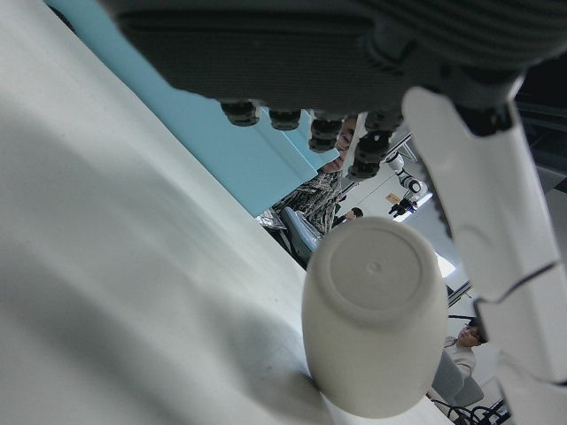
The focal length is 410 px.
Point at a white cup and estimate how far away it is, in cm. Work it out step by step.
Pixel: (386, 363)
Opposite edges: (302, 317), (446, 317)
Size in the image = 446 - 302 = 144 px
Physical size ≈ 6.9 cm
Distance from the camera = focal length × physical size / size in the image = 410 × 6.9 / 144 = 19.6 cm
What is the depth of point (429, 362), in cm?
19.5
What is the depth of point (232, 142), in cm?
43.4
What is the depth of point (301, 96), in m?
0.090
